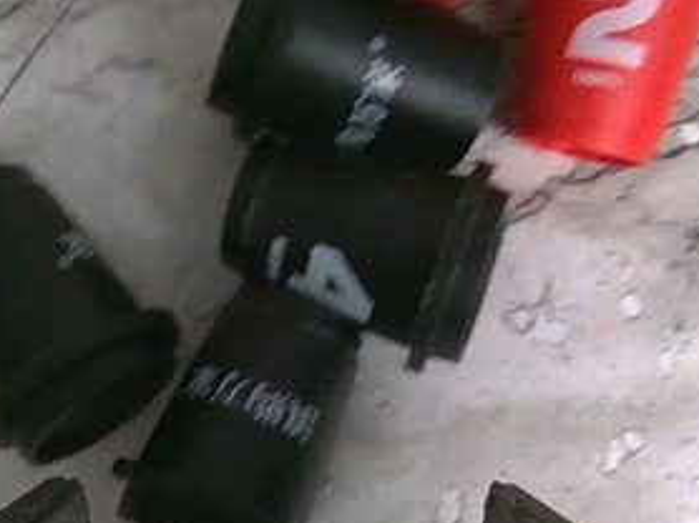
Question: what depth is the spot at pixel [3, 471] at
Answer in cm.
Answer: 17.2

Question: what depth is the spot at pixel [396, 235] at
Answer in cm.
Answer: 15.4

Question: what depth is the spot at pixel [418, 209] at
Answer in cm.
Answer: 15.5

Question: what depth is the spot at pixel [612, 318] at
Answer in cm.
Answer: 18.6

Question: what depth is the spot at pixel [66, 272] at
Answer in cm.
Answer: 15.1

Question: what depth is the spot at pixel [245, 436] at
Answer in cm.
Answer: 14.8

